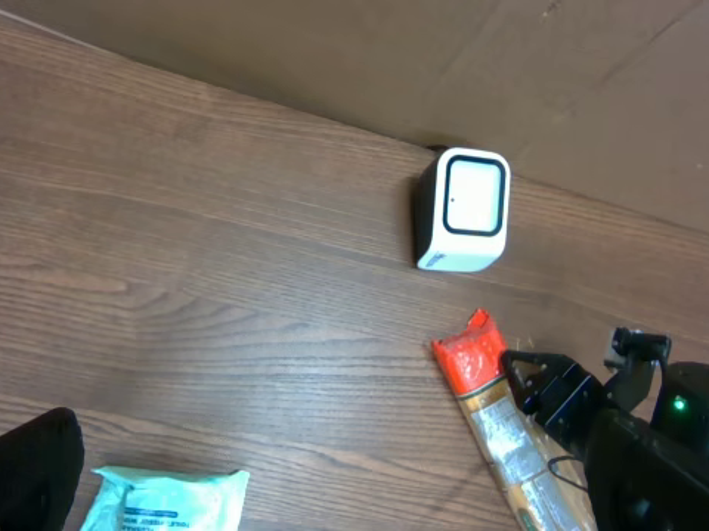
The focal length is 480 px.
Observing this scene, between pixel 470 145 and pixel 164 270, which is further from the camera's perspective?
pixel 470 145

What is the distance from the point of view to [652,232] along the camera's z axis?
2.300 ft

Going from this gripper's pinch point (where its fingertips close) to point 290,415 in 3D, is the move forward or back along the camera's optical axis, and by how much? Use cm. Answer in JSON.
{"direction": "forward", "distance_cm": 38.1}

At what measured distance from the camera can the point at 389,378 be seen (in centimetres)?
51.9

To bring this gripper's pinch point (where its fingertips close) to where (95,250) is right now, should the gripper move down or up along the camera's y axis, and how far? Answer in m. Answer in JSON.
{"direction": "up", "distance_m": 0.049}

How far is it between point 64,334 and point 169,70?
319 mm

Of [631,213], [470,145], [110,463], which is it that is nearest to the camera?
[110,463]

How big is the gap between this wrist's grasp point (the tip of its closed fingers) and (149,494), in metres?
0.38

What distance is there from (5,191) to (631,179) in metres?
0.73

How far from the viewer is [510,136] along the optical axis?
585 millimetres

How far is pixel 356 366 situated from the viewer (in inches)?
20.15

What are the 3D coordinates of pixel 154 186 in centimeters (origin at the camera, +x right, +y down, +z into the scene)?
(-21.5, -8.4, 50.2)

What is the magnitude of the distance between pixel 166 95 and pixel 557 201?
51.9cm

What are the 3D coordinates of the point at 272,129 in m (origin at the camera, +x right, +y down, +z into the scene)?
(-0.098, -0.162, 0.565)

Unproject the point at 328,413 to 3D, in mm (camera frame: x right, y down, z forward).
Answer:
(-27, 151, 488)

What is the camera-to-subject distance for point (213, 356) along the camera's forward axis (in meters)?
0.47

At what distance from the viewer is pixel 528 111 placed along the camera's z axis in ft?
1.77

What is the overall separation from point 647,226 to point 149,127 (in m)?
0.68

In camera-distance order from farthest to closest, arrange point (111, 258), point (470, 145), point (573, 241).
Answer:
1. point (573, 241)
2. point (470, 145)
3. point (111, 258)

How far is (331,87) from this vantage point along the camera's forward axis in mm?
544

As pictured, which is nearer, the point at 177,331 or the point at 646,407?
the point at 177,331

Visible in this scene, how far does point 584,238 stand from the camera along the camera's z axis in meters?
0.66

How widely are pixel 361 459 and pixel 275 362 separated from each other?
0.13m

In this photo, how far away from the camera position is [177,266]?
0.48 m

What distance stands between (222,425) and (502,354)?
0.30 metres

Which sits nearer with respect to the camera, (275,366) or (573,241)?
(275,366)

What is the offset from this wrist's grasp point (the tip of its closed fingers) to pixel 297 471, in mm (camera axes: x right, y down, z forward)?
(-50, 167, 367)
